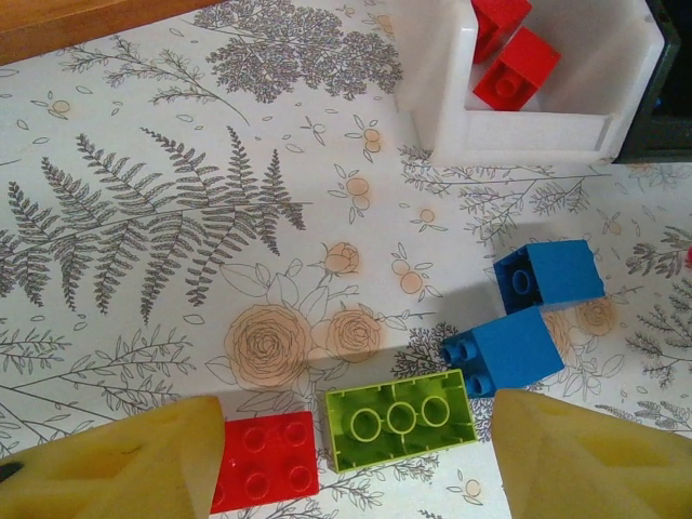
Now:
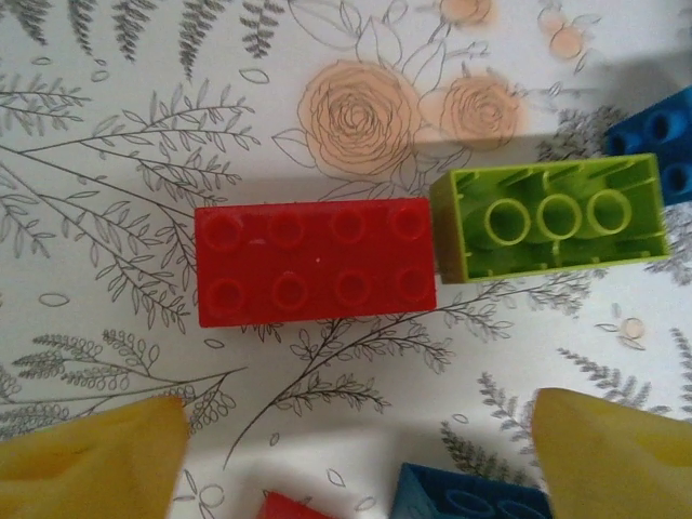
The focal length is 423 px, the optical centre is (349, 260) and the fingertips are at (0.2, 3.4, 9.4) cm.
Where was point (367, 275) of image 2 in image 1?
[267, 476]
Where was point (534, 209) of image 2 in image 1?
[385, 413]
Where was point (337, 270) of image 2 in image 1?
[246, 475]
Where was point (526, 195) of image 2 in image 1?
[380, 401]
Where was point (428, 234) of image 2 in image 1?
[311, 440]
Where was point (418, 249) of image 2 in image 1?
[304, 453]
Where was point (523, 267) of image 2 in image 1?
[381, 455]
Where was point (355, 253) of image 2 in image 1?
[259, 459]
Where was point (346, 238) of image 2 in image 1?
[253, 449]
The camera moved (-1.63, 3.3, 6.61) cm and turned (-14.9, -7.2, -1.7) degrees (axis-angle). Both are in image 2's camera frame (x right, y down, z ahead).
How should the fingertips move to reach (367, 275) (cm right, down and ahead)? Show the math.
Same point in image 1: (267, 476)
Lens distortion: small
With the camera's turn undone = (267, 476) rotated by (14.9, 7.2, 1.7) degrees = (322, 347)
Parallax in y = 347 − 275 = 72 px
Pixels from centre = 347 − 260 = 87 px
Depth = (focal length × move down − pixels from centre × move ahead) ÷ parallax = (423 × 3.3 − 87 × 6.61) ÷ 72 = (1395.9 − 575.07) ÷ 72 = 820.83 ÷ 72 = 11.4 cm
Right of the camera = (x − centre x) × depth ÷ focal length = (367 − 349) × 11.4 ÷ 423 = 0.5 cm
Down from the camera = (y − centre y) × depth ÷ focal length = (275 − 260) × 11.4 ÷ 423 = 0.4 cm
Offset = (right, down, depth) − fingertips = (0.5, 0.4, 11.4) − (0.2, 3.4, 9.4) = (0.3, -3.0, 2.0) cm
Between the fingers? no
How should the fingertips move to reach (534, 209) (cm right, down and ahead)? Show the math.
Same point in image 1: (385, 413)
Lens distortion: small
With the camera's turn undone = (385, 413) rotated by (14.9, 7.2, 1.7) degrees = (433, 300)
Parallax in x = 433 − 534 = -101 px
Pixels from centre = 433 − 349 = 84 px
Depth = (focal length × move right − pixels from centre × move ahead) ÷ parallax = (423 × (-1.63) − 84 × 6.61) ÷ (-101) = (-689.49 − 555.24) ÷ (-101) = -1244.73 ÷ (-101) = 12.3 cm
Right of the camera = (x − centre x) × depth ÷ focal length = (534 − 349) × 12.3 ÷ 423 = 5.4 cm
Down from the camera = (y − centre y) × depth ÷ focal length = (209 − 260) × 12.3 ÷ 423 = -1.5 cm
Offset = (right, down, depth) − fingertips = (5.4, -1.5, 12.3) − (0.2, 3.4, 9.4) = (5.2, -4.9, 2.9) cm
Between the fingers? no
